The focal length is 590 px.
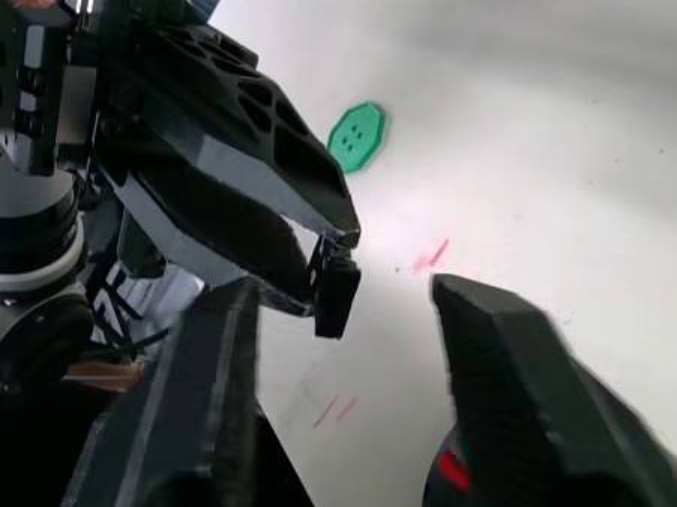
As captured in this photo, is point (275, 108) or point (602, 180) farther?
point (602, 180)

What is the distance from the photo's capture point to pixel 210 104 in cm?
11.2

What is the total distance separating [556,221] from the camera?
24.3 cm

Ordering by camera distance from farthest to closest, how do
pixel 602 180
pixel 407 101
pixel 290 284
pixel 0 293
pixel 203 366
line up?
pixel 407 101, pixel 0 293, pixel 602 180, pixel 290 284, pixel 203 366

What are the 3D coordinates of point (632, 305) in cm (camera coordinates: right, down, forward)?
(10.1, 1.8, 21.0)

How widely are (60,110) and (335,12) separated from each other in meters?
0.351

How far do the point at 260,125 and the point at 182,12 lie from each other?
1.72 inches

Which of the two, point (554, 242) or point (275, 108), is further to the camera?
point (554, 242)

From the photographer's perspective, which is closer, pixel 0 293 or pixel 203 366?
pixel 203 366

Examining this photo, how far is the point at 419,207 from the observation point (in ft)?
0.998

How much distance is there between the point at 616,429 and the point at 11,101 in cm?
13.2

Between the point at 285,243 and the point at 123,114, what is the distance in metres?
0.047

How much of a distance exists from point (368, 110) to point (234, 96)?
0.257m

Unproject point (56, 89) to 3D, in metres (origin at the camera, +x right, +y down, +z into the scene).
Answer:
(-0.062, -0.036, 0.122)

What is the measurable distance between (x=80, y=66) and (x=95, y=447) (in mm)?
92

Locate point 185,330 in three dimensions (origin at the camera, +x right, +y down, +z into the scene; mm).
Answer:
(-20, 10, 73)

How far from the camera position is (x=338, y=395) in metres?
0.301

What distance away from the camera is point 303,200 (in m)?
0.099

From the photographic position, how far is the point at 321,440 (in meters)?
0.299

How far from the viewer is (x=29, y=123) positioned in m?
0.126

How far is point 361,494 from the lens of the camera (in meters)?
0.268

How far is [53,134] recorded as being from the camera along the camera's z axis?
0.127 m

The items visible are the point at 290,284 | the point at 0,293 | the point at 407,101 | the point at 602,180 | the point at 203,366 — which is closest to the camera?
the point at 203,366
